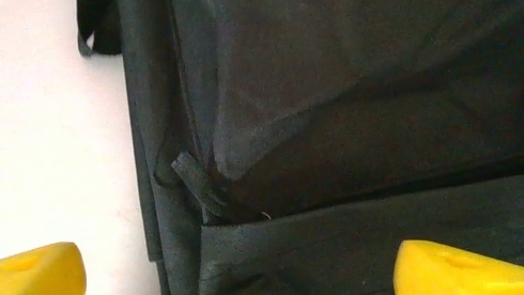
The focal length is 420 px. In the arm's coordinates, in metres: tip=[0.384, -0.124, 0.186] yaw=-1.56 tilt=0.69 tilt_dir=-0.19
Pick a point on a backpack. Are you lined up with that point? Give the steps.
Backpack: at (340, 28)
Where the gripper would land if lowered vertically: (206, 228)
Error right in the image ≈ 0.060 m
Error up in the image ≈ 0.088 m
Image right, in the arm's axes = (cos(yaw), sin(yaw)) = (cos(-1.56), sin(-1.56)) = (0.011, -1.000)
Image up, in the arm's axes = (-sin(yaw), cos(yaw)) = (1.000, 0.011)
Move = error right × image right + error up × image up = 0.060 × (0.011, -1.000) + 0.088 × (1.000, 0.011) = (0.089, -0.059) m
Target = tip + move = (0.384, -0.124) + (0.089, -0.059) = (0.473, -0.183) m
Length of the move = √(0.089² + (-0.059)²) = 0.107 m
Lined up (within 0.02 m)? 0.107 ≥ 0.02, so no
